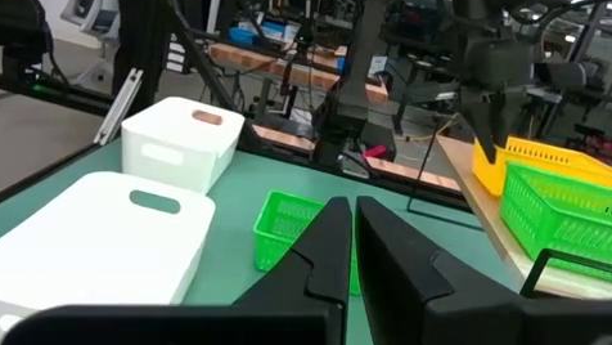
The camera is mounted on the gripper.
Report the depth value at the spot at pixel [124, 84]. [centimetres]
I'd say 73.6 cm.
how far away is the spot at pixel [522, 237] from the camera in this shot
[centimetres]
I'd estimate 38.3 cm.
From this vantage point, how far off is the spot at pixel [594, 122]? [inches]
I'd estimate 158.7 in.
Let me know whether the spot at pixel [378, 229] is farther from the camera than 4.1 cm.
yes
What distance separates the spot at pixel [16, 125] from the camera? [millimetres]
That's 2543 mm.
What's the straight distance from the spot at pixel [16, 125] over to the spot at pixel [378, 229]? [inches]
Looks like 119.2 in.
